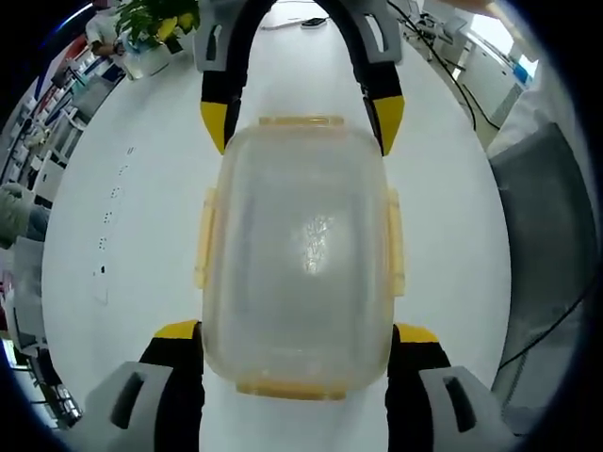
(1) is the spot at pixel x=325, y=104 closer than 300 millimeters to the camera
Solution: yes
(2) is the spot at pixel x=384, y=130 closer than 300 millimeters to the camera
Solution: yes
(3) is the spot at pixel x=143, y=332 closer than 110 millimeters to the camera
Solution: no
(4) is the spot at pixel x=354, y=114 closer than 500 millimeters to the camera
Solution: yes
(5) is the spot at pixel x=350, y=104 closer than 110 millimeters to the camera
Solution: no
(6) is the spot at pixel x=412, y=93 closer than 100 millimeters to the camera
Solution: no
